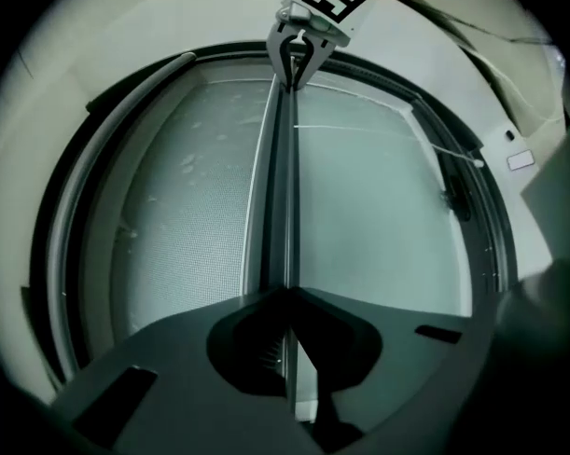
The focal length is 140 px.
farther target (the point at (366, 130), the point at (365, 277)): the point at (366, 130)
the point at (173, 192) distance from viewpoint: 181 mm
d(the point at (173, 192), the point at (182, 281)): 132 mm
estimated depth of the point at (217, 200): 182 mm
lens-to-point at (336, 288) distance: 161 mm
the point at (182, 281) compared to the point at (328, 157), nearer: the point at (182, 281)
